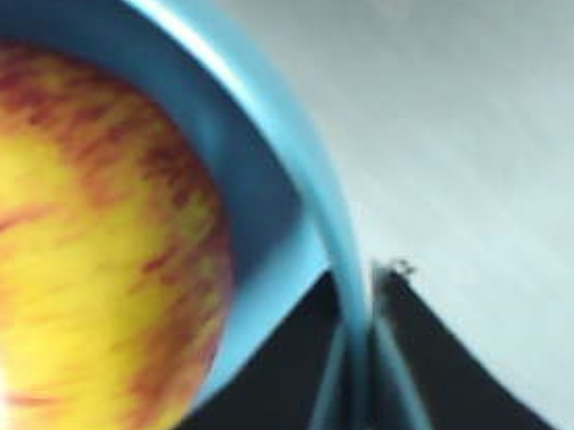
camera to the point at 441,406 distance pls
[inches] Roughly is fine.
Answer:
4 inches
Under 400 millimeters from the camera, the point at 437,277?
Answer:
yes
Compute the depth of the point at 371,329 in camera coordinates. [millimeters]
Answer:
113 millimeters
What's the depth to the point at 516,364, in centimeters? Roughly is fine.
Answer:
26 centimeters
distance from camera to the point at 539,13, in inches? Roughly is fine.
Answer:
9 inches
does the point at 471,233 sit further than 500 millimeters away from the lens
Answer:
no
